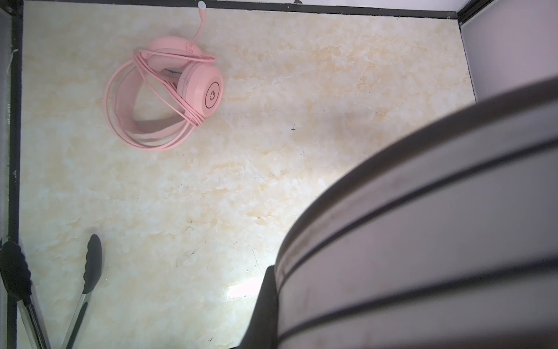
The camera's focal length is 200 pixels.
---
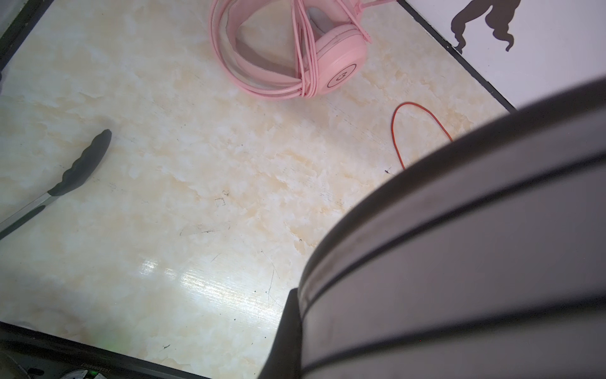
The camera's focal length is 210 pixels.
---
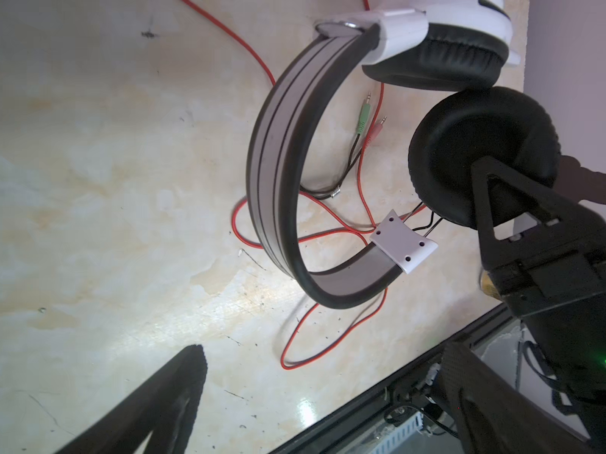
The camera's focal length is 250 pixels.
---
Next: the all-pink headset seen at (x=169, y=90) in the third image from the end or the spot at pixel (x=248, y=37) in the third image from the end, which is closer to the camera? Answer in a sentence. The all-pink headset seen at (x=169, y=90) in the third image from the end and the spot at pixel (x=248, y=37) in the third image from the end differ in depth, and the closer of them is the all-pink headset seen at (x=169, y=90) in the third image from the end.
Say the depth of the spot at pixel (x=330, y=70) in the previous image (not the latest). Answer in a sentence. The spot at pixel (x=330, y=70) in the previous image (not the latest) sits 29.2 cm from the camera.
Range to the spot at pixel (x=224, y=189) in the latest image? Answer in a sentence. The camera's distance to the spot at pixel (x=224, y=189) in the latest image comes out to 24.1 cm.
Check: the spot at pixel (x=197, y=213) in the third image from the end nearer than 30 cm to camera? No
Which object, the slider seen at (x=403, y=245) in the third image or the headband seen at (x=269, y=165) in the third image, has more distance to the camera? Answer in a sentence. Of the slider seen at (x=403, y=245) in the third image and the headband seen at (x=269, y=165) in the third image, the one with the larger depth is the slider.
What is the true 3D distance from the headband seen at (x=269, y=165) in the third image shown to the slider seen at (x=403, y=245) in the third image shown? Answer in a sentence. A string stretched from the headband seen at (x=269, y=165) in the third image shown to the slider seen at (x=403, y=245) in the third image shown would measure 13.6 cm.
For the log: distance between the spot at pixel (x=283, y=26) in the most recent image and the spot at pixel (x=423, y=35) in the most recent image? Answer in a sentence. The distance from the spot at pixel (x=283, y=26) in the most recent image to the spot at pixel (x=423, y=35) in the most recent image is 16.2 cm.
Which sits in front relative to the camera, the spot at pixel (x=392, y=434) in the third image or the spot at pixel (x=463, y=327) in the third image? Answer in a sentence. Between the spot at pixel (x=392, y=434) in the third image and the spot at pixel (x=463, y=327) in the third image, the one that comes first in depth is the spot at pixel (x=392, y=434) in the third image.
